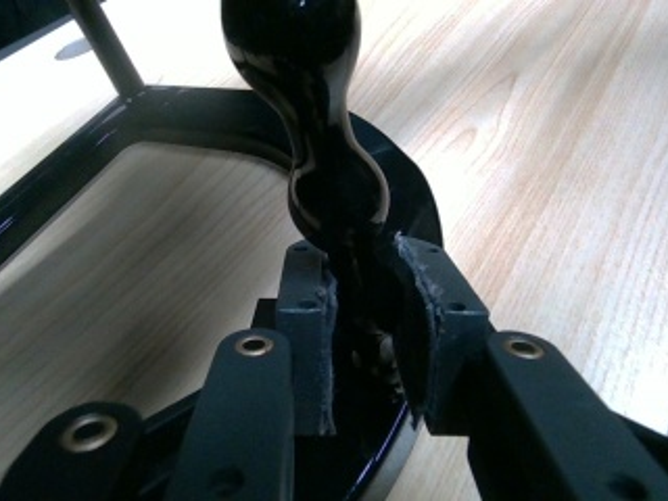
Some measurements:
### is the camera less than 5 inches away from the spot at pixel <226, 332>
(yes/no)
No

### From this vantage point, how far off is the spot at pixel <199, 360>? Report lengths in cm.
Approximately 15 centimeters

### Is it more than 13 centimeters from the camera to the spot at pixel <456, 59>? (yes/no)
Yes

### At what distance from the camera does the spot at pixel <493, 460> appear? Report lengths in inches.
Approximately 3 inches

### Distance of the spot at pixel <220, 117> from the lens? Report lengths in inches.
Approximately 9 inches

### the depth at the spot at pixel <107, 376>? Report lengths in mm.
Approximately 154 millimeters

